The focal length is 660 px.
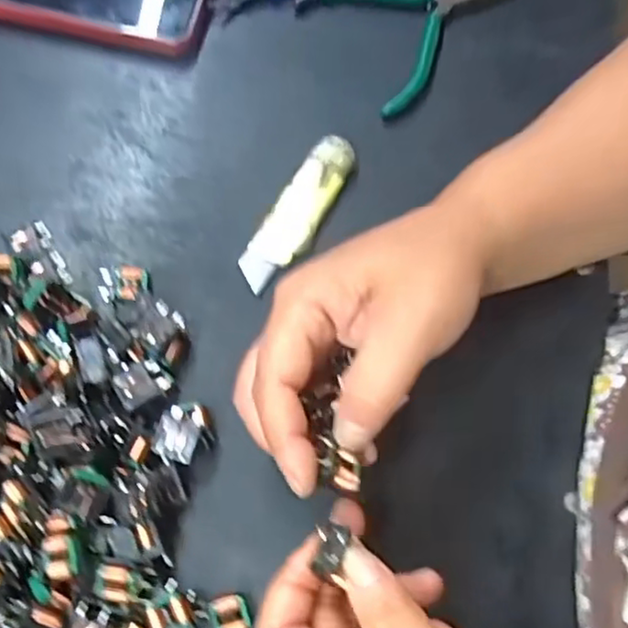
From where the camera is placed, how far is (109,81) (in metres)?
0.392

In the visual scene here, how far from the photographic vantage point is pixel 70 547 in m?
0.255

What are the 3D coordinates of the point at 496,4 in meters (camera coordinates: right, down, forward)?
(0.099, -0.169, 0.421)

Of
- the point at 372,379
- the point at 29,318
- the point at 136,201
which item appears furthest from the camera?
the point at 136,201

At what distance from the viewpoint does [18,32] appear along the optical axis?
39.8cm

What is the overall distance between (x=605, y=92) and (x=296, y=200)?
0.146 meters

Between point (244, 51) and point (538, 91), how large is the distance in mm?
168

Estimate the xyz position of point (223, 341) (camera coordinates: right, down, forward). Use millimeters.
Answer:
(-46, 14, 335)

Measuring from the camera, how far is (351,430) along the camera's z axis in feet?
0.820

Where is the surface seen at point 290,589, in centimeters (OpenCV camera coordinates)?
(-0.8, 10.1, 23.1)

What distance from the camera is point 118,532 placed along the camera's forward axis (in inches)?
10.74

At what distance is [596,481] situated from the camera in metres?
0.297

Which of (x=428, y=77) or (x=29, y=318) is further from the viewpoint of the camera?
(x=428, y=77)

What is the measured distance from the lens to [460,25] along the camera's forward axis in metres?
0.412

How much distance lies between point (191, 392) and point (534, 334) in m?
0.213

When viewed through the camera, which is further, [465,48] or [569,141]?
[465,48]

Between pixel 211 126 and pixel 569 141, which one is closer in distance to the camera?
pixel 569 141

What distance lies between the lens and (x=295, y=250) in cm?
35.0

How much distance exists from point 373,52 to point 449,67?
0.146ft

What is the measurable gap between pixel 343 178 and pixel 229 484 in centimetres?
17.1

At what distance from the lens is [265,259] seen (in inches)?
13.67

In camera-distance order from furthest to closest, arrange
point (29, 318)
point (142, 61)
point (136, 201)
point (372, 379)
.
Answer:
1. point (142, 61)
2. point (136, 201)
3. point (29, 318)
4. point (372, 379)

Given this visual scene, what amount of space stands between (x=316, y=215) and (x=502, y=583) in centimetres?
20.4
